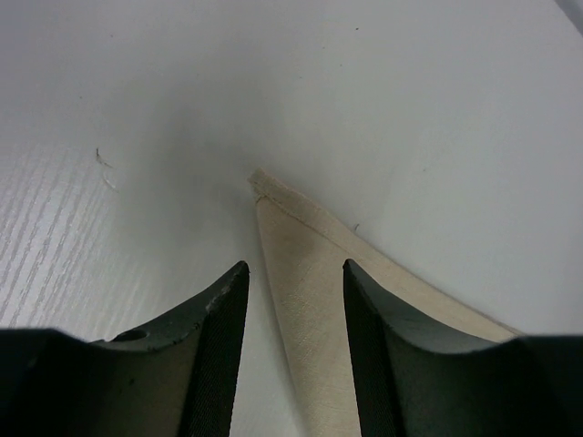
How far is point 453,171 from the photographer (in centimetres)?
22.1

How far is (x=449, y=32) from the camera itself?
0.676 ft

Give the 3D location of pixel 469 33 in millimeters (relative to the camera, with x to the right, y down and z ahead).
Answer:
(104, -113, 213)

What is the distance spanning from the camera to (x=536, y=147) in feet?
0.831

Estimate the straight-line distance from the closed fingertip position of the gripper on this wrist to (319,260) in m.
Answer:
0.040

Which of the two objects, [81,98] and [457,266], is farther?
[457,266]

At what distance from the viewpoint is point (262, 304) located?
0.177 meters

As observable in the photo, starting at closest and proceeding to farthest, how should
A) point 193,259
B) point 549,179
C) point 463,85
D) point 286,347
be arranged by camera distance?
point 193,259 < point 286,347 < point 463,85 < point 549,179

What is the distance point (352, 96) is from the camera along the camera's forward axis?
184 millimetres

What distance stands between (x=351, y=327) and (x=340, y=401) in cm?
11.2

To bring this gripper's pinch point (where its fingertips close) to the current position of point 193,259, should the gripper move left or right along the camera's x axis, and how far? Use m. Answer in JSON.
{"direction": "left", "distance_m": 0.044}

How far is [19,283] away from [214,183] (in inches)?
3.28

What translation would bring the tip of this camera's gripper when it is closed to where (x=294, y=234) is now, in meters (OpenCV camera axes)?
(0.001, -0.012, 0.029)

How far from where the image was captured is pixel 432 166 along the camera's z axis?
0.213 metres

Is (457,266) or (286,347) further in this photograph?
(457,266)

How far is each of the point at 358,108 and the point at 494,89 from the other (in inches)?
4.20

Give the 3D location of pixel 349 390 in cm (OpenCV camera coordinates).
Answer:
(3.1, 9.9, 20.7)

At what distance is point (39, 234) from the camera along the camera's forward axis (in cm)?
13.4

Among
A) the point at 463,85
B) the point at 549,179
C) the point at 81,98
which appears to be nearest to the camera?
the point at 81,98

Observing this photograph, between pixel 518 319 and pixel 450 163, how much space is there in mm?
143

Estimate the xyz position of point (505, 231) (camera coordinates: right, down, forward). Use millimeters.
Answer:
(147, 8, 250)

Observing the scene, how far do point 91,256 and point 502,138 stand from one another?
249 millimetres

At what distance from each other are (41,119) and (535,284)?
32.6cm

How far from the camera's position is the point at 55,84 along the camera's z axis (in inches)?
5.13

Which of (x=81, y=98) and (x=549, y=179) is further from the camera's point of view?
(x=549, y=179)

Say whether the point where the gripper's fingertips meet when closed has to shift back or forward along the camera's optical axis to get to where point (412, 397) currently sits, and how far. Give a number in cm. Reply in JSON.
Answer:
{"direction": "back", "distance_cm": 9.2}

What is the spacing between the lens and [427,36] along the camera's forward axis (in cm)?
20.0
